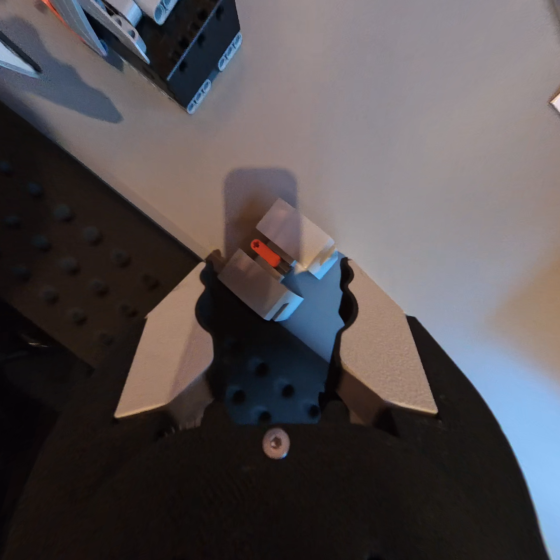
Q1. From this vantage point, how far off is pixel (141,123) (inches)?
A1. Close to 6.1 in.

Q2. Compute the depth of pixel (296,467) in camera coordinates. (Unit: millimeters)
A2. Its depth is about 47 mm.

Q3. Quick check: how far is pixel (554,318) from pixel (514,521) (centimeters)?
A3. I'd say 18.6 cm.

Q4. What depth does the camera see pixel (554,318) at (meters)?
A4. Maybe 0.160 m.

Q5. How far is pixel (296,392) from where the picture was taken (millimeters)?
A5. Its depth is about 150 mm.

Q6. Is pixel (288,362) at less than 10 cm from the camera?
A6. No

